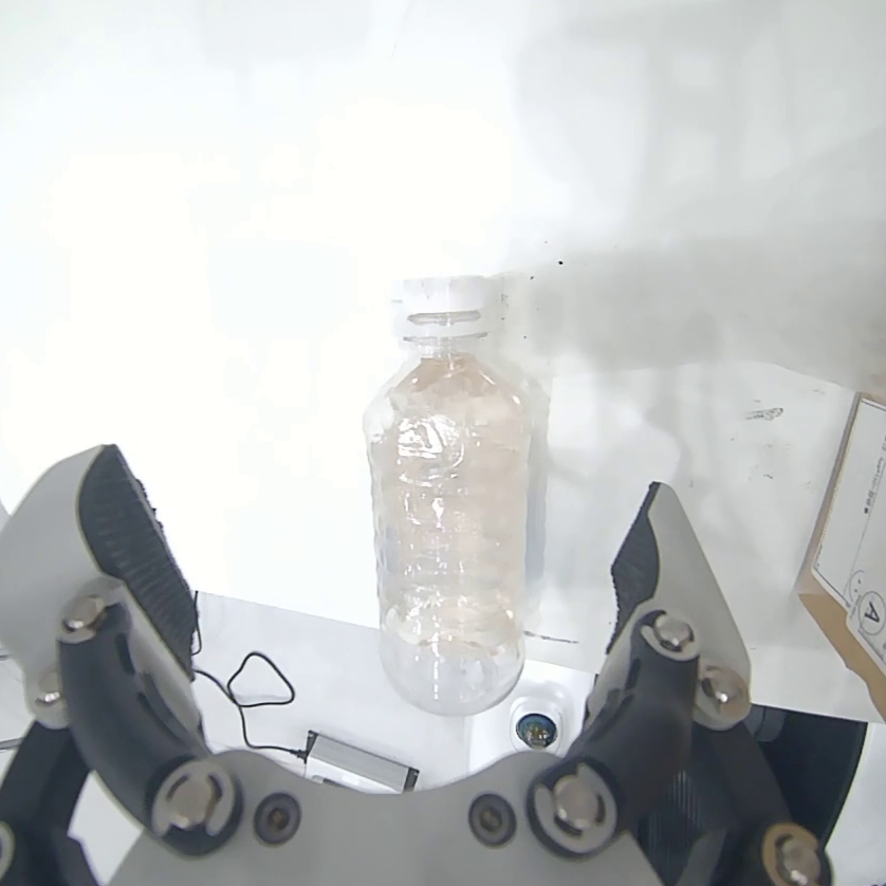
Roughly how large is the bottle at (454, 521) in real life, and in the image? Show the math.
Physical span ≈ 18.9 cm
Opposite edges: (438, 278), (467, 713)
Span in pixels = sqrt((467 - 438)^2 + (713 - 278)^2) = 436 px
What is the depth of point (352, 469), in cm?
25.7
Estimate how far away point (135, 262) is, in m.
0.245
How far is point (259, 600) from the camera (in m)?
0.306
